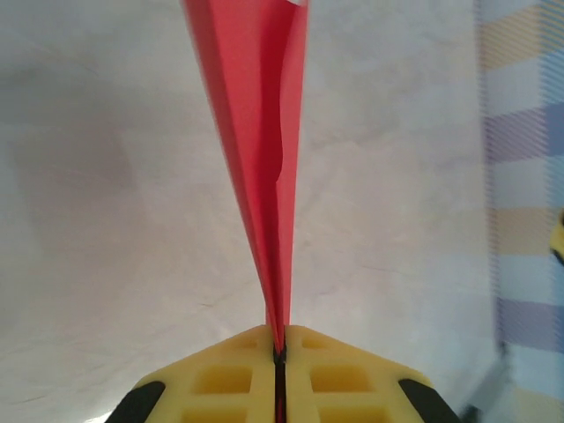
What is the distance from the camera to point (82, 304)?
16.5cm

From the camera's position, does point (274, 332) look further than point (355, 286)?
No

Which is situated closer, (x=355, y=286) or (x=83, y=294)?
(x=83, y=294)

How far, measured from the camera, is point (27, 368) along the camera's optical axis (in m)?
0.150

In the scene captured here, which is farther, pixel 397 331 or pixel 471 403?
pixel 471 403

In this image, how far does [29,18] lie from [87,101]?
4.0 cm

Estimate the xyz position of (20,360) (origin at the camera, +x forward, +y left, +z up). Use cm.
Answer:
(14.8, 11.1, -6.4)

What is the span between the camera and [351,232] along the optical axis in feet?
1.044

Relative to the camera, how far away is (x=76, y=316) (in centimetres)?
16.3

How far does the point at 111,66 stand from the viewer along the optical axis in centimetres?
17.7

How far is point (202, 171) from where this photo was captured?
213mm

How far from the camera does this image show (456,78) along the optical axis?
51.9 cm

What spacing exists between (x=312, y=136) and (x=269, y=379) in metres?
0.242

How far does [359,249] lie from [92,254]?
0.764ft

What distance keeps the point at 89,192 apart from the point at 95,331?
0.225ft

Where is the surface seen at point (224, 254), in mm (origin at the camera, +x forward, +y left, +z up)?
(223, 34, -27)

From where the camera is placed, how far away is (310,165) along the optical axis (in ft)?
0.924
